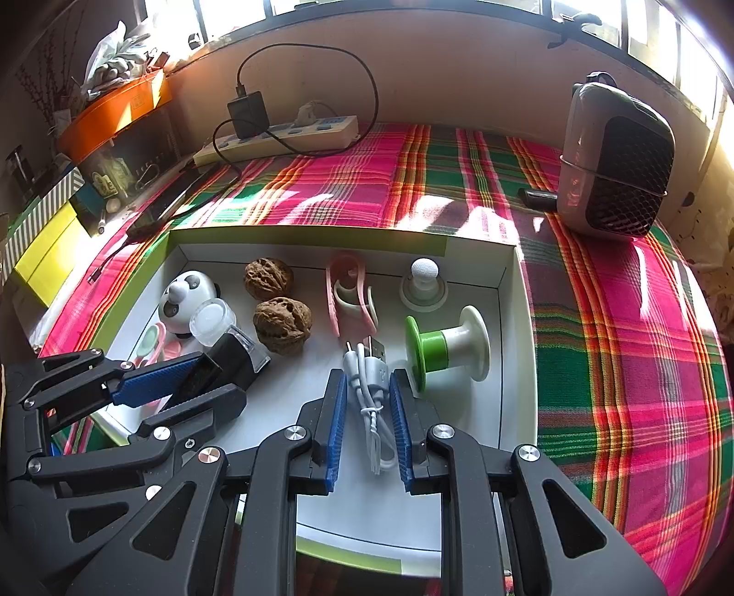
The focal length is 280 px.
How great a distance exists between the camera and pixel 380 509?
0.096 metres

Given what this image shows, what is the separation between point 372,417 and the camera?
10.8cm

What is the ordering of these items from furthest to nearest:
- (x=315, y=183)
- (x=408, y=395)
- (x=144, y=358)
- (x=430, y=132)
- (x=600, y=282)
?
(x=430, y=132) → (x=315, y=183) → (x=600, y=282) → (x=144, y=358) → (x=408, y=395)

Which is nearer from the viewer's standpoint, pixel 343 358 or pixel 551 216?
pixel 343 358

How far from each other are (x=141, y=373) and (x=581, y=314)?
0.248 metres

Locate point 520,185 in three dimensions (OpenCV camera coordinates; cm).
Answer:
(15.7, -12.3, 23.3)

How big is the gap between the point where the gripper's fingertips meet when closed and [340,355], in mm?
22

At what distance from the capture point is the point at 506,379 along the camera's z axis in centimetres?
12.1

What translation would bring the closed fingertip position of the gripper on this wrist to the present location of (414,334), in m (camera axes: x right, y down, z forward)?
(0.019, -0.026, -0.018)

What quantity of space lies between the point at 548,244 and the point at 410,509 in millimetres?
200

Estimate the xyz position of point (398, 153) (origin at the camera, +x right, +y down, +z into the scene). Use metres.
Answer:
(0.039, -0.175, 0.286)

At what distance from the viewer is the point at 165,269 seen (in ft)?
0.586

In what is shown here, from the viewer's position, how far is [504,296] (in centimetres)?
14.2

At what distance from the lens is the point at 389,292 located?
161 mm

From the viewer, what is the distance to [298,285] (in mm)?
171

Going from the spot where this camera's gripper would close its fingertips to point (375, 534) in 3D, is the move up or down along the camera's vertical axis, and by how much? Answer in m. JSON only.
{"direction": "down", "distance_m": 0.057}

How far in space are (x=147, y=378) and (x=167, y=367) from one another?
1.3 cm

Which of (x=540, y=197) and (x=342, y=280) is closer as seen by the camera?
(x=342, y=280)

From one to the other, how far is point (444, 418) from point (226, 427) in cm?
10.6

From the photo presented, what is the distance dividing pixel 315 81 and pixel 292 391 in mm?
442

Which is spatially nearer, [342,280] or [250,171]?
[342,280]

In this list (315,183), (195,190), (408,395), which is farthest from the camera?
(195,190)

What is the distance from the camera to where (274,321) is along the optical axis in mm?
126

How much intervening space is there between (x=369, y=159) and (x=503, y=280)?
21.2 centimetres

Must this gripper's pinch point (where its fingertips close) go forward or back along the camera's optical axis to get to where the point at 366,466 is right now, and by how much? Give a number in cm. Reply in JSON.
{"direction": "back", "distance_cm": 2.2}

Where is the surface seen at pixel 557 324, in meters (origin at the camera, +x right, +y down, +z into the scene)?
(0.113, 0.010, 0.138)

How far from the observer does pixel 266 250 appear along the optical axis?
176 millimetres
